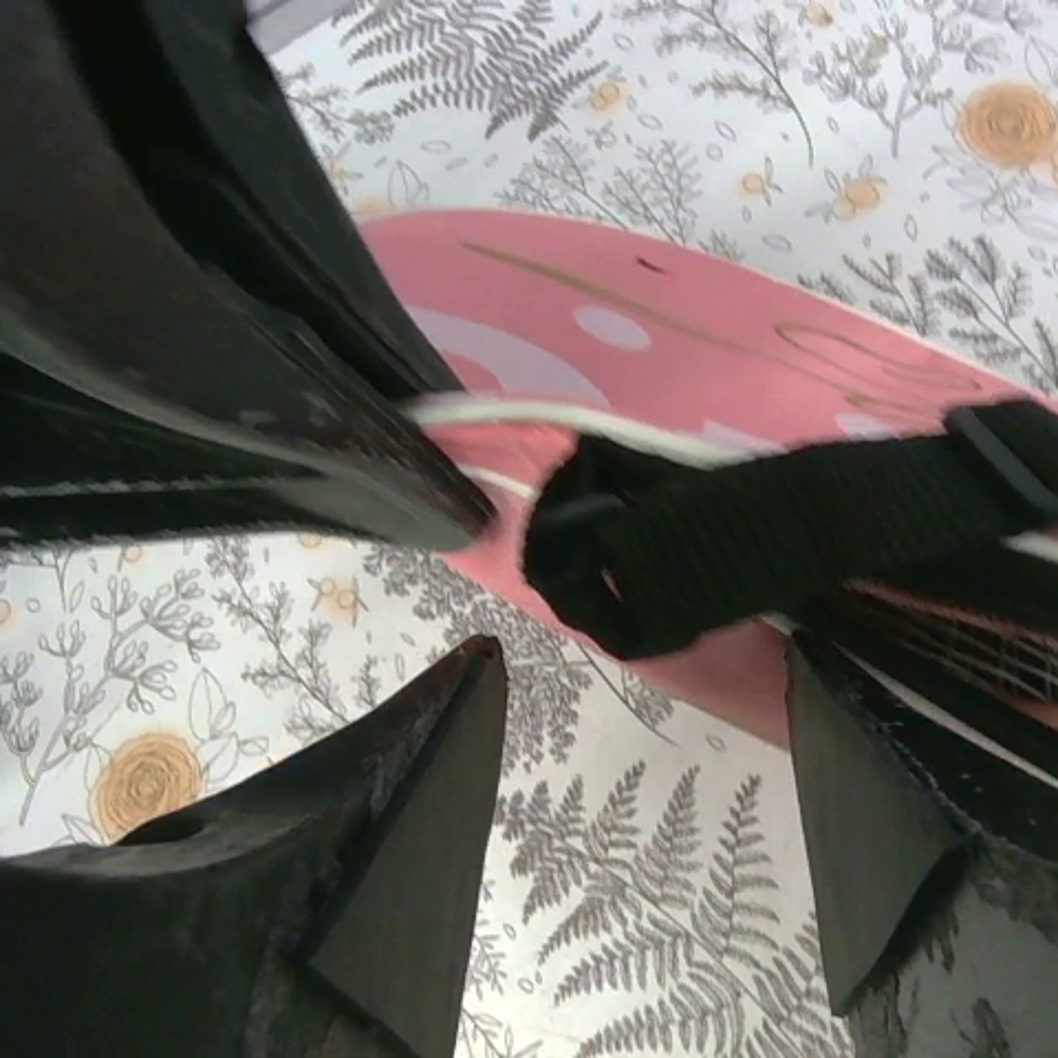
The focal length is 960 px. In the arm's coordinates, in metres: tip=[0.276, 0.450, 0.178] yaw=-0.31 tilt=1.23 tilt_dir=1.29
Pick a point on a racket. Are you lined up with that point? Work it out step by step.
Racket: at (1050, 673)
Where the gripper would land, going straight down: (643, 657)
Gap right in the image ≈ 0.060 m
Gap up in the image ≈ -0.005 m
Image right, in the arm's axes = (cos(yaw), sin(yaw)) = (cos(-0.31), sin(-0.31)) = (0.952, -0.305)
Image up, in the arm's axes = (-sin(yaw), cos(yaw)) = (0.305, 0.952)
Move = gap right × image right + gap up × image up = 0.060 × (0.952, -0.305) + (-0.005) × (0.305, 0.952) = (0.056, -0.023) m
New position = tip + move = (0.276, 0.450) + (0.056, -0.023) = (0.332, 0.427) m
Distance to move = √(0.056² + (-0.023)²) = 0.061 m
Lined up (within 0.02 m)? 0.061 ≥ 0.02, so no
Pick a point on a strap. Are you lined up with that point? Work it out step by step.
Strap: at (763, 530)
Where the gripper would land, going straight down: (643, 657)
Gap right in the image ≈ 0.019 m
Gap up in the image ≈ 0.006 m
Image right, in the arm's axes = (cos(yaw), sin(yaw)) = (cos(-0.31), sin(-0.31)) = (0.952, -0.305)
Image up, in the arm's axes = (-sin(yaw), cos(yaw)) = (0.305, 0.952)
Move = gap right × image right + gap up × image up = 0.019 × (0.952, -0.305) + 0.006 × (0.305, 0.952) = (0.020, 0.000) m
New position = tip + move = (0.276, 0.450) + (0.020, 0.000) = (0.296, 0.450) m
Distance to move = √(0.020² + 0.000²) = 0.02000 m
Lined up (within 0.02 m)? 0.02000 ≥ 0.02, so no
